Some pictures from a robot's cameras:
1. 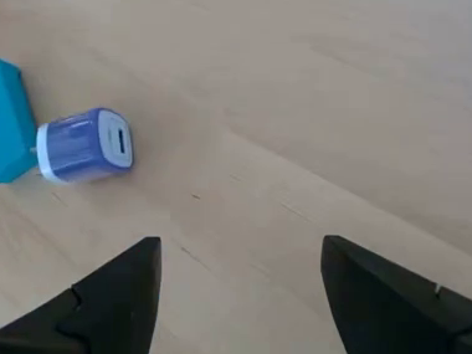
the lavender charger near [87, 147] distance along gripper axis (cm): 7.9
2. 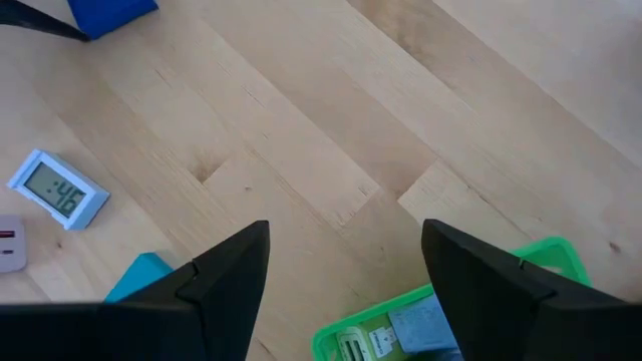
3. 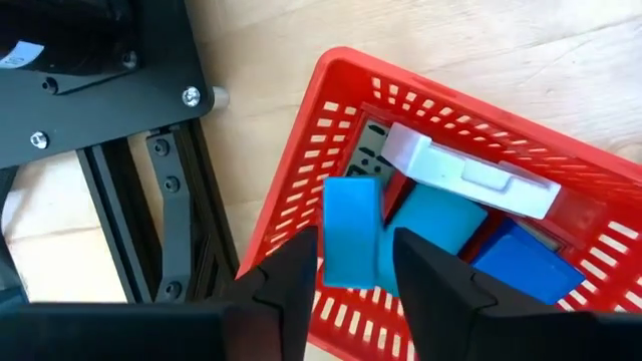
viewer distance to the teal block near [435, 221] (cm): 14.1
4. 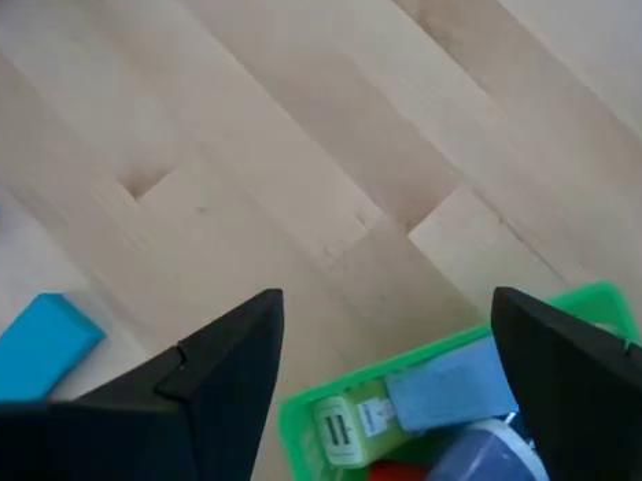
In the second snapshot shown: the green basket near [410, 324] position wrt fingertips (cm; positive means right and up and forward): (3.9, -8.4, 4.6)
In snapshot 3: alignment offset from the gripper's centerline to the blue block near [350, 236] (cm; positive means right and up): (-0.2, 0.5)
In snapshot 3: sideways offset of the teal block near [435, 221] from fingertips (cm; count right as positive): 3.8
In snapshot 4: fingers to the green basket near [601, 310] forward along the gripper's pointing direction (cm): 7.2
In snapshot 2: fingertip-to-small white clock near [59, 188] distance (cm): 24.8
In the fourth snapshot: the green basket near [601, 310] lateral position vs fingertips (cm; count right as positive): 9.7
